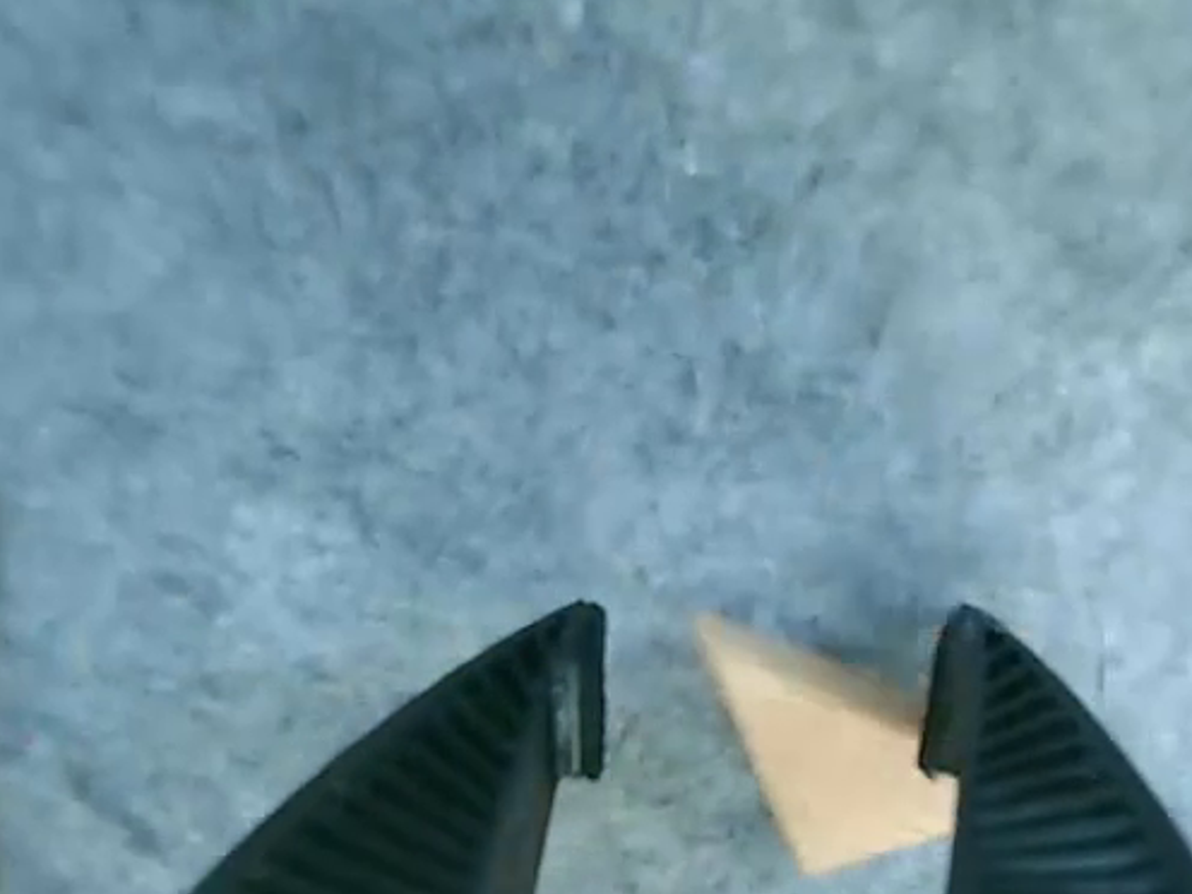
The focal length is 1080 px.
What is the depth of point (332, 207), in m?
0.110
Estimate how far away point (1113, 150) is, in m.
0.107
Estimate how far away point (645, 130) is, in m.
0.107
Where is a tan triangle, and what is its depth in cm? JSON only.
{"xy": [832, 760], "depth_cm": 12.3}
